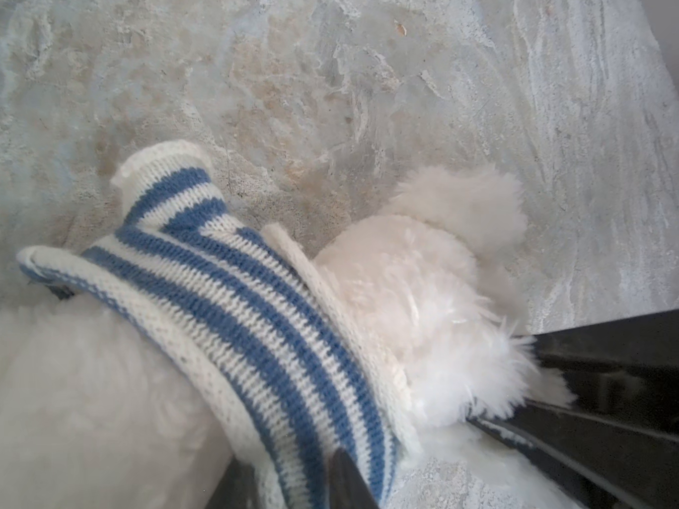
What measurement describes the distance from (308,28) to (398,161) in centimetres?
9.9

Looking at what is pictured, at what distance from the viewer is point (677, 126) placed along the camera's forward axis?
0.425 metres

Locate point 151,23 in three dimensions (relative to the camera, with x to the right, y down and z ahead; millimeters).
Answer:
(-104, -117, 175)

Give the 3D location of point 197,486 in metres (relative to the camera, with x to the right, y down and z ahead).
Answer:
(-0.035, 0.053, 0.074)

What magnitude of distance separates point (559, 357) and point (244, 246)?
114 millimetres

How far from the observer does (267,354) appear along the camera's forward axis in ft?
0.284

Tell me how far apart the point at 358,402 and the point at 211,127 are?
15.6 centimetres

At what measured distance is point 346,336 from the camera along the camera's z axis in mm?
102

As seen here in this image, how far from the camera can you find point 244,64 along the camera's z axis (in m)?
0.197

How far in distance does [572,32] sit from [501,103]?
13.1cm

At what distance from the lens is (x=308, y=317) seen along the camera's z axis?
0.323 ft

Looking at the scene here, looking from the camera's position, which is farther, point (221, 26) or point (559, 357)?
point (221, 26)

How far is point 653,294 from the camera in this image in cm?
35.5

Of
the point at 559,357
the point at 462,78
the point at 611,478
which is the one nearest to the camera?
the point at 611,478

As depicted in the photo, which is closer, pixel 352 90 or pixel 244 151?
pixel 244 151

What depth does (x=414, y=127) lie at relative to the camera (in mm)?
252

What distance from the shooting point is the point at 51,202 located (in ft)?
0.455
